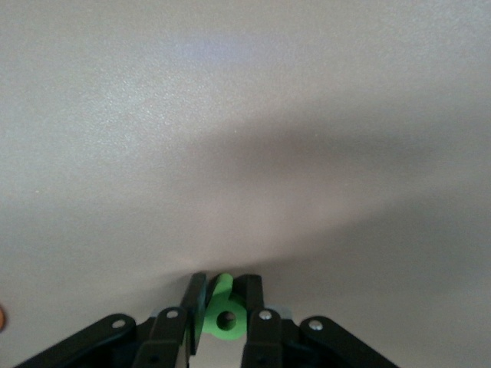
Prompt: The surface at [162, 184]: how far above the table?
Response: around 0.0 cm

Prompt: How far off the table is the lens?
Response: around 14.7 cm

